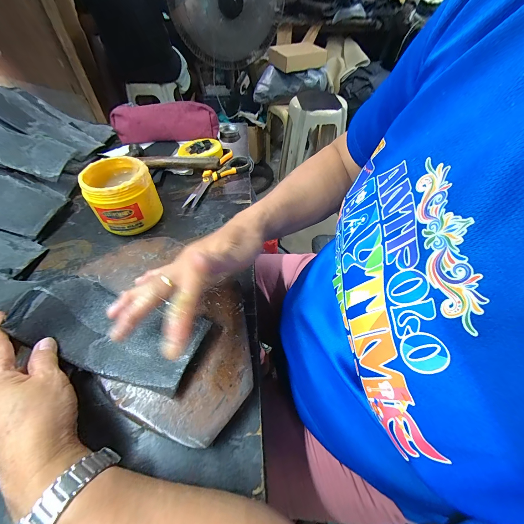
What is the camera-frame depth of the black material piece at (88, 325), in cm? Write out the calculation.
Edges: (0, 285), (197, 352)
True span parallel to the image plane: about 21.4 cm
Span in pixels = sqrt((197 - 0)^2 + (352 - 285)^2) = 208 px
Focal length: about 250 px
Depth = focal length * true span / span in pixels = 250 * 21.4 / 208 = 25.7 cm
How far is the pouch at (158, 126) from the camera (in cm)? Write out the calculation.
Edges: (111, 125), (217, 119)
True span parallel to the image plane: about 23.7 cm
Span in pixels = sqrt((217 - 111)^2 + (125 - 119)^2) = 106 px
Depth = focal length * true span / span in pixels = 250 * 23.7 / 106 = 55.9 cm
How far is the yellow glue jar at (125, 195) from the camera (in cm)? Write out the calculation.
Edges: (105, 158), (135, 235)
True span parallel to the image plane: about 12.8 cm
Span in pixels = sqrt((135 - 105)^2 + (235 - 158)^2) = 83 px
Depth = focal length * true span / span in pixels = 250 * 12.8 / 83 = 38.6 cm
